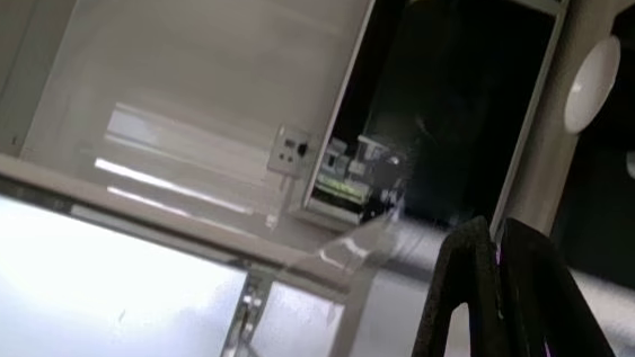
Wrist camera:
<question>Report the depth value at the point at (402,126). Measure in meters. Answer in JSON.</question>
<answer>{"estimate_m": 1.003}</answer>
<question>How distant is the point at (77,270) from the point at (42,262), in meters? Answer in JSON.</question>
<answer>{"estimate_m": 0.031}</answer>
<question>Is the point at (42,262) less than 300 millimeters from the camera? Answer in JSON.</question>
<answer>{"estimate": false}</answer>
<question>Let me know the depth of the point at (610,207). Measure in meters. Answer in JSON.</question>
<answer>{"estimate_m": 0.735}</answer>
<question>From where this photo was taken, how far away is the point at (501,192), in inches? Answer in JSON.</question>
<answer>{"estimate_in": 39.8}</answer>
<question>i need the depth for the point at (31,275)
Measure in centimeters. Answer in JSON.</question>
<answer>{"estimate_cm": 72.2}</answer>
